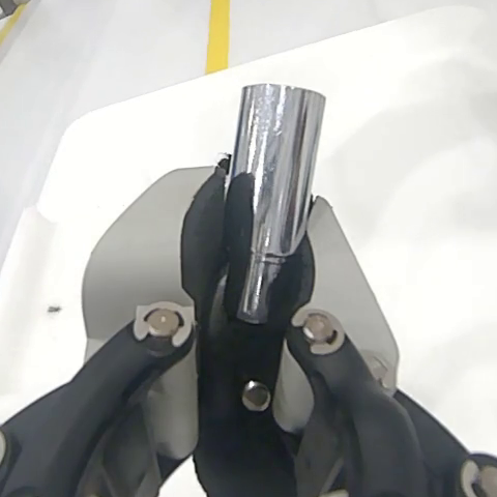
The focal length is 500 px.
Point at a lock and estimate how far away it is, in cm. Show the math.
Pixel: (273, 195)
Edge pixels: (251, 323), (284, 85)
Apparent span = √((284 − 251)² + (323 − 85)²) = 240 px
Real span ≈ 5.2 cm
Distance from the camera = focal length × real span / apparent span = 500 × 5.2 / 240 = 10.8 cm
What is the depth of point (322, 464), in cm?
8.0
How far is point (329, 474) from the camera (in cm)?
7.7
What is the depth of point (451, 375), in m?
0.34
